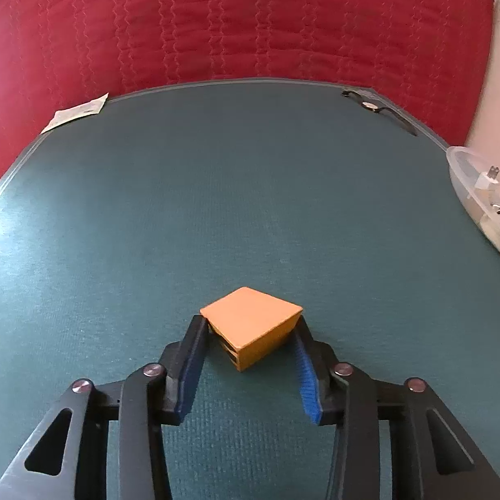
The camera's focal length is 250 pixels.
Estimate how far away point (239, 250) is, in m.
0.16
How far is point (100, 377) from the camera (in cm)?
10.5
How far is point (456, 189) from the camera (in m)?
0.21
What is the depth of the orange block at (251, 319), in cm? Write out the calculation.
True size ≈ 3.4 cm
Edge pixels: (220, 340), (283, 299)
Apparent size = √((283 − 220)² + (340 − 299)²) = 75 px
Depth = focal length × true size / apparent size = 250 × 3.4 / 75 = 11.3 cm
